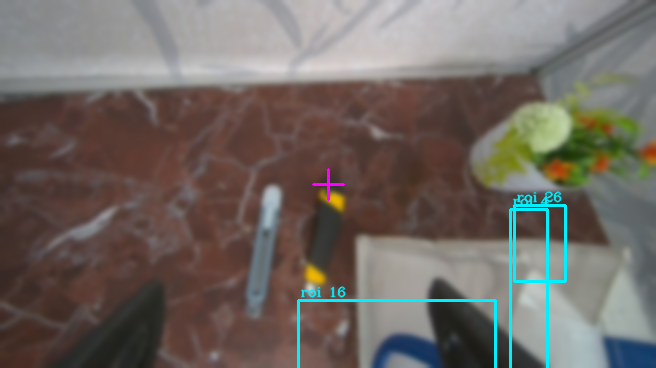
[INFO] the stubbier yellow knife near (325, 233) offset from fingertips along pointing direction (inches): 8.9
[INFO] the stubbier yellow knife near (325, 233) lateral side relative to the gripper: right
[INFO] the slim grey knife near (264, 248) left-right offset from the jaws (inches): left by 1.9
